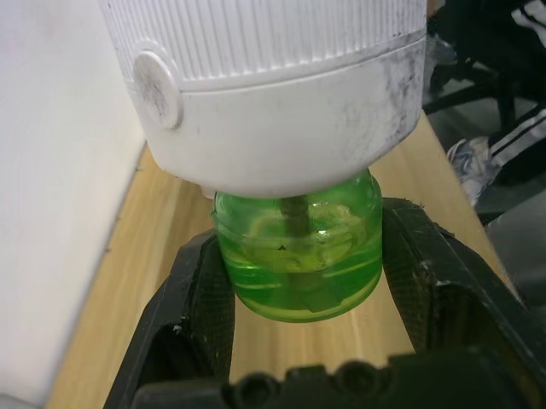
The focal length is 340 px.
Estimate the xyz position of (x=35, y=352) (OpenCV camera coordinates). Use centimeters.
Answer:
(-16.1, 9.9, 22.3)

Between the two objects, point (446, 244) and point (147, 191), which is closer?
point (446, 244)

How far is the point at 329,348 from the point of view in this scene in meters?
0.206

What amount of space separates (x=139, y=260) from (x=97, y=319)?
0.051 m

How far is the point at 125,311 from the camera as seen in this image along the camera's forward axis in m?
0.237

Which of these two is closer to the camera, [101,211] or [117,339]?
[117,339]

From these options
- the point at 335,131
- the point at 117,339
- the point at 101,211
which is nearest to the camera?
the point at 335,131

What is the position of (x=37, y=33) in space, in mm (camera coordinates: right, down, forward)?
(-184, -134, 255)

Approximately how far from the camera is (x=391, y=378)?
51 mm

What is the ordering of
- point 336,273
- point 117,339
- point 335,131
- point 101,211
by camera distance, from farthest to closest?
point 101,211 → point 117,339 → point 336,273 → point 335,131

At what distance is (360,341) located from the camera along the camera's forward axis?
20.7 centimetres

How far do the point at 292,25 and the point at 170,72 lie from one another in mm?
22

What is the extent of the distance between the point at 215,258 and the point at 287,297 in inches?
0.78

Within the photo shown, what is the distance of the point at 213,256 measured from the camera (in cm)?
8.2

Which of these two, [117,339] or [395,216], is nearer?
[395,216]

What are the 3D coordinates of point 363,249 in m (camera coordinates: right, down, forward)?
(0.020, 0.010, 0.077)

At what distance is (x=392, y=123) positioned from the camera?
0.060 meters

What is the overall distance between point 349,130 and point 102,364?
23.1 cm

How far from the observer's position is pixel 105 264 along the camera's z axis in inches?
10.37

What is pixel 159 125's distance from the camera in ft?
0.205

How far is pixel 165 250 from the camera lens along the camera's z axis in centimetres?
27.0

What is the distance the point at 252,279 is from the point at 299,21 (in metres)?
0.054

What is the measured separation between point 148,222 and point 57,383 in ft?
0.427
